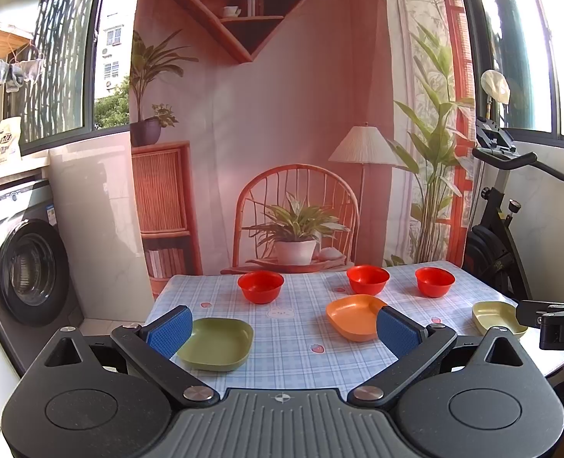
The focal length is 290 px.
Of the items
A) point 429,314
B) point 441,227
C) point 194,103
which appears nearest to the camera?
point 429,314

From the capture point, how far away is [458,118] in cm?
81.2

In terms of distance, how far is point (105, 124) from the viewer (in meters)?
1.156

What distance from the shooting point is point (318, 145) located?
81.4cm

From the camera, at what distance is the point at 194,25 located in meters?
0.668

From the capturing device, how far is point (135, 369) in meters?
0.071

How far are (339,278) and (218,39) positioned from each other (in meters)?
0.770

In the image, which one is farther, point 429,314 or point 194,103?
point 194,103

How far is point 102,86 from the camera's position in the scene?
110.6 cm

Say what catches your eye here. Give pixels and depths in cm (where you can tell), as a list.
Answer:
- washing machine [26,272]
- green plate [216,343]: 51.3 cm

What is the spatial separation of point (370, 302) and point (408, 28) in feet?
2.805

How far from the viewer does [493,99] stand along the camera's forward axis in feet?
3.570

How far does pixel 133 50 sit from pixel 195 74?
23.2cm

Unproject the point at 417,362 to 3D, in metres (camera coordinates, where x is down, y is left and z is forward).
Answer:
(0.038, -0.039, 0.070)

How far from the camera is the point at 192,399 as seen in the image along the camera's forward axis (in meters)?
0.056

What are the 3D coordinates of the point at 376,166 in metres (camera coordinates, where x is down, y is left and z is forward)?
(-0.193, -0.292, 0.850)

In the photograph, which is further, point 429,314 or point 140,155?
point 140,155

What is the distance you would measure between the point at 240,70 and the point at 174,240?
1.792ft
